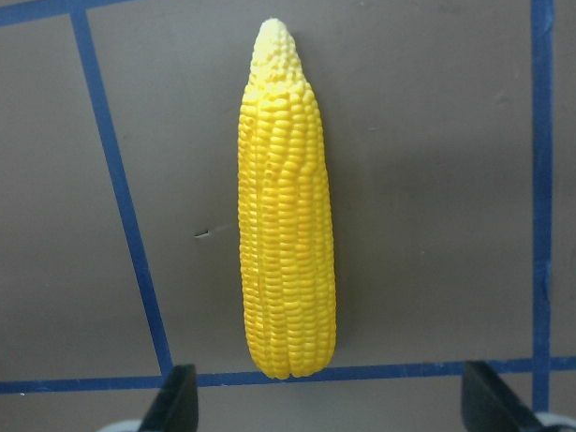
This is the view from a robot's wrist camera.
Depth-wise, of point <269, 272> and point <372, 271>, the nearer is point <269, 272>.
From where the picture was taken, point <198, 73> is about 0.24 m away.
The camera's distance to point <161, 140> comes out to 0.25 m.
Point <161, 140> and point <49, 199> sit about 0.08 m from each other.
In camera coordinates, point <459, 320> has a depth of 0.26 m.
The distance from the camera to point <392, 283> is 0.26 m.
